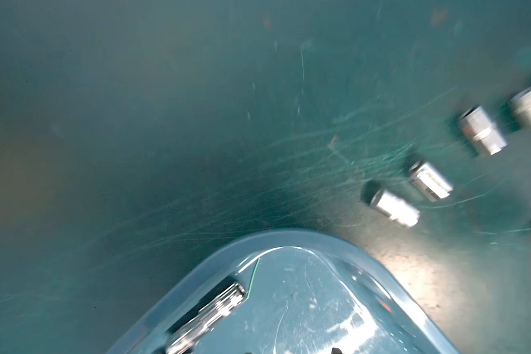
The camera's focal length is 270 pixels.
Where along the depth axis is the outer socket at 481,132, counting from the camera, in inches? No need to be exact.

6in

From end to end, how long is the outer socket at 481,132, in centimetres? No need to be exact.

3cm

